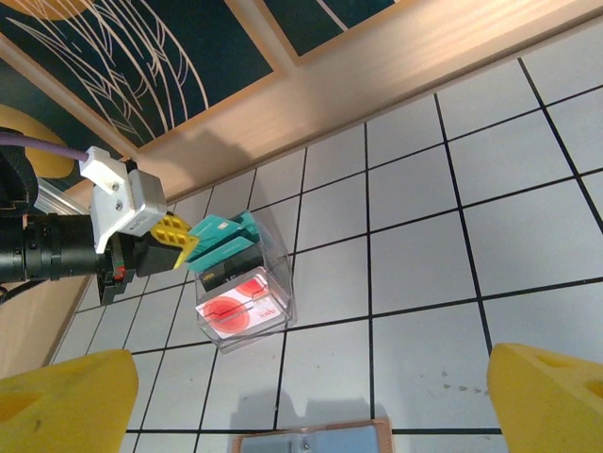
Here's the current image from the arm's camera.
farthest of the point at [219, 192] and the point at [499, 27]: point at [219, 192]
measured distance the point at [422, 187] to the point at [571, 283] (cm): 17.4
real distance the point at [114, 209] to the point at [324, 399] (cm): 24.6
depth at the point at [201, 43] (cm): 51.0
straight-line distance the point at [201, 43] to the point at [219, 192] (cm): 24.0
